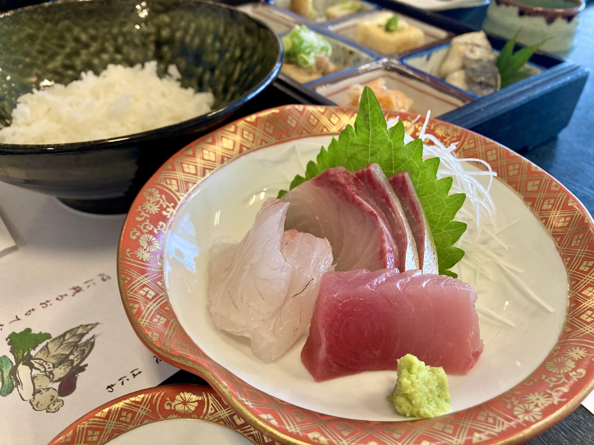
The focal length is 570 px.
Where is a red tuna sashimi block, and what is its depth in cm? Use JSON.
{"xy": [390, 323], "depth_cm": 18.3}
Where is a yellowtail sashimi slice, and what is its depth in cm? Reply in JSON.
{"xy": [343, 220], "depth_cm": 21.5}
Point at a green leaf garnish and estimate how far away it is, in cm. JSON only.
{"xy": [392, 163], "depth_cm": 22.6}
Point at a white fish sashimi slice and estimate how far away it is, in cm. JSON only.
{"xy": [250, 274], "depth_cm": 19.5}
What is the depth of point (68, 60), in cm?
30.4
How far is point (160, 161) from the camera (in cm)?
23.5
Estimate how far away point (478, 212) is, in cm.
23.3
